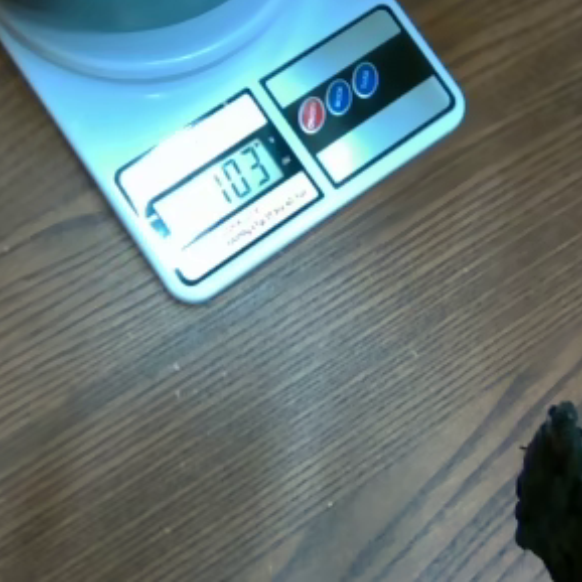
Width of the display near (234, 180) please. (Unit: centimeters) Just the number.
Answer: 2.0
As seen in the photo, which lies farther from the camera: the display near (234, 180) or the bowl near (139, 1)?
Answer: display
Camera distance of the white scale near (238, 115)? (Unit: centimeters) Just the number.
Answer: 27.1
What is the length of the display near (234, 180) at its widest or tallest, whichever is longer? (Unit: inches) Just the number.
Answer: 2.0
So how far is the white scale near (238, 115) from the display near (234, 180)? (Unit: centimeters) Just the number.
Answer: 2.7
